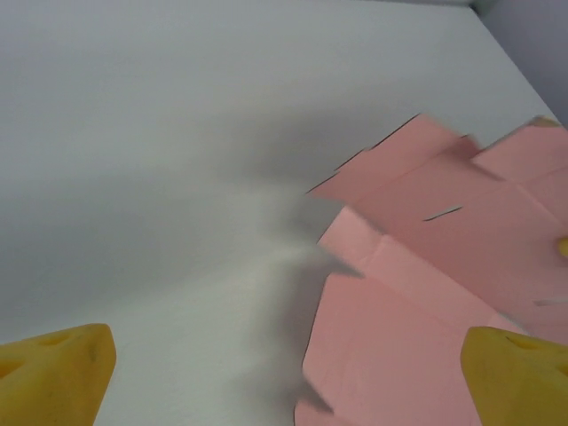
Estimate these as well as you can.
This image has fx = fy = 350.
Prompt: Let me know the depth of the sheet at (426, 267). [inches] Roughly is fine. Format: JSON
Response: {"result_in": 12}

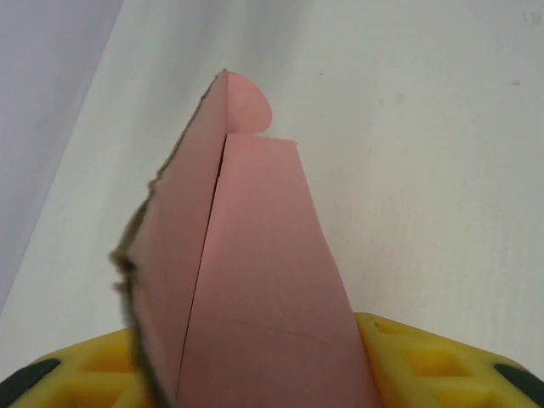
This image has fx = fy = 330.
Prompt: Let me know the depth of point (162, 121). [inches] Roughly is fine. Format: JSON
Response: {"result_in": 14}

